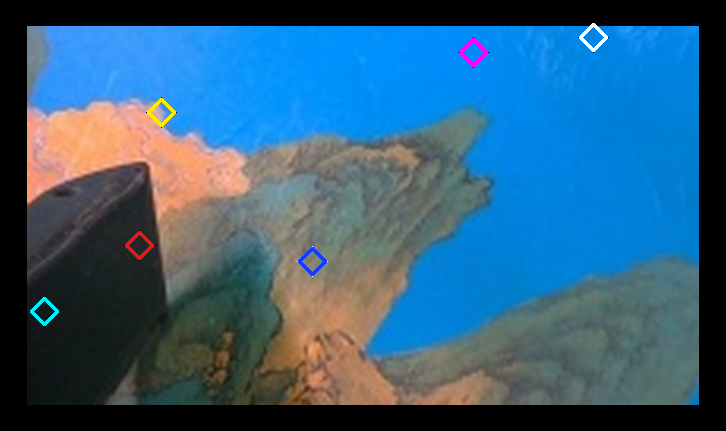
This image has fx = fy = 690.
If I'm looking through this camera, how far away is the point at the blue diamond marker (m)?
Roughly 0.09 m
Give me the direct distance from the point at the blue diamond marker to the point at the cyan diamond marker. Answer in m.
Roughly 0.03 m
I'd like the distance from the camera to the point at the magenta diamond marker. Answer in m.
Roughly 0.09 m
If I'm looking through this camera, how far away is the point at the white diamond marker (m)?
Roughly 0.08 m
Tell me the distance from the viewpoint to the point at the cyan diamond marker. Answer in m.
Roughly 0.07 m
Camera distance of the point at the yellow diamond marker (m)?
Roughly 0.11 m
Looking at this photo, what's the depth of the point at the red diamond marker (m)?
Roughly 0.08 m
